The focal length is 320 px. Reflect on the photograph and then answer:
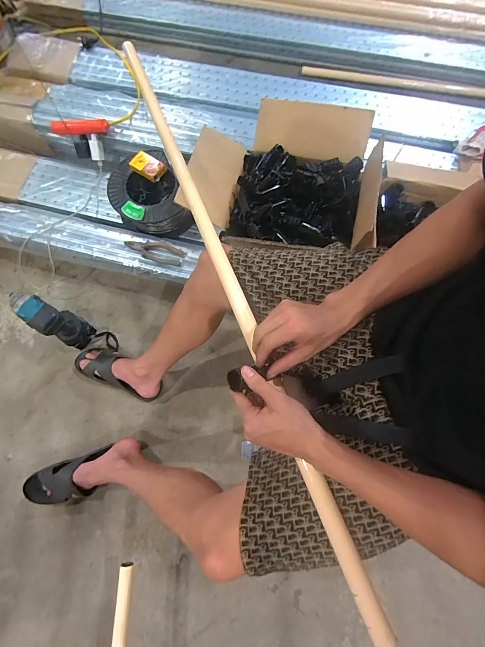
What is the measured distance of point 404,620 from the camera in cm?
75.9

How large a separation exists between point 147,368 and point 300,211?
544 mm

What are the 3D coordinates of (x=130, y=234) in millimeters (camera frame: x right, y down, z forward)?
(-309, -247, 877)

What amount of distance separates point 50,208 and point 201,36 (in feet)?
2.92

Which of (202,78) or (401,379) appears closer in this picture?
(401,379)

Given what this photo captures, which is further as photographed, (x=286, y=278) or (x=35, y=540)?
(x=35, y=540)

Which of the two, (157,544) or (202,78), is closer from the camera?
(157,544)

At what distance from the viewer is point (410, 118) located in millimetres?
1062

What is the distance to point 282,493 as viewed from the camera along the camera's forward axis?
0.46 meters

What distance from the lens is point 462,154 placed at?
986 mm

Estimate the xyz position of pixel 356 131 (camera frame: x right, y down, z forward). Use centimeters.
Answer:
(29.0, -48.7, 79.1)

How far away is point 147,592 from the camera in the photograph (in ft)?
2.58

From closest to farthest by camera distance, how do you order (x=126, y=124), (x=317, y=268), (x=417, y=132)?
(x=317, y=268) < (x=126, y=124) < (x=417, y=132)

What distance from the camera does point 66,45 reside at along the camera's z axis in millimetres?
1100

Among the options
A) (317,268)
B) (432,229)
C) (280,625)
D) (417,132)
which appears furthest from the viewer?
(417,132)

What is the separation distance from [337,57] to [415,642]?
1757 mm

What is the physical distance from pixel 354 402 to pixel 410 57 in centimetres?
135.7

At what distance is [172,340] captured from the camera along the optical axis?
719mm

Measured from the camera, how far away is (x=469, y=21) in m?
1.11

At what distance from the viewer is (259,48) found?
1.19 m

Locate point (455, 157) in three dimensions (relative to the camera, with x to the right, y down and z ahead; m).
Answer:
(0.675, -0.526, 0.993)

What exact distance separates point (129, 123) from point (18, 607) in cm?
130.5

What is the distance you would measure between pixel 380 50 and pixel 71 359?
1508 mm
